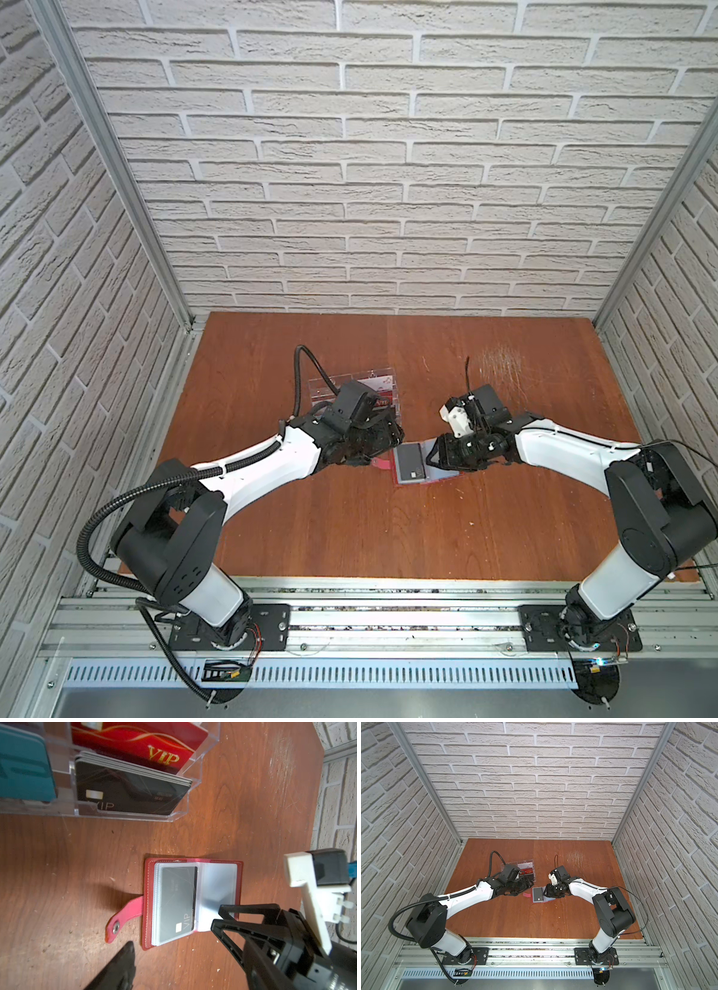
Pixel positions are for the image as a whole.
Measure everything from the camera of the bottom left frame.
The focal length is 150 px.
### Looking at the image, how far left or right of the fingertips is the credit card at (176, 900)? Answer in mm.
15 millimeters left

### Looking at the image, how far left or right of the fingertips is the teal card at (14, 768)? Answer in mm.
99 millimeters left

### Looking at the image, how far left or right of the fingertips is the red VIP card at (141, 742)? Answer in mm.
34 millimeters left

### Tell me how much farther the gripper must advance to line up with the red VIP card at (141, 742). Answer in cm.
7.6 centimeters

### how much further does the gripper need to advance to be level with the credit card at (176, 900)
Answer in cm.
9.0 centimeters

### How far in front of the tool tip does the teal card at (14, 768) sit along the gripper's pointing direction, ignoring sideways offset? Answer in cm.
3.9 centimeters

